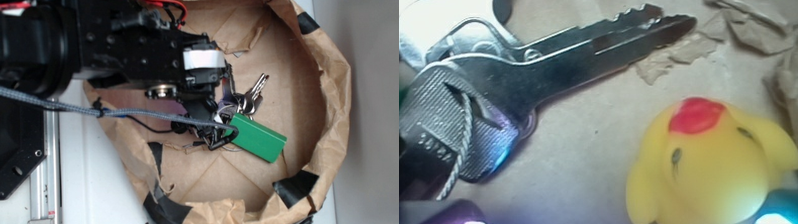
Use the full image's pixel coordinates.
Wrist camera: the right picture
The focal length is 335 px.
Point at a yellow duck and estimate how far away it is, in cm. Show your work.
Pixel: (709, 178)
Opposite edges: (641, 144), (763, 201)
Span in pixels = √((763 - 641)² + (201 - 144)²) = 135 px
Real span ≈ 2.8 cm
Depth = focal length · real span / span in pixels = 335 · 2.8 / 135 = 6.9 cm
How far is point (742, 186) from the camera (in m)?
0.07
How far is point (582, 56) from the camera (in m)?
0.08
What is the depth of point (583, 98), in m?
0.08
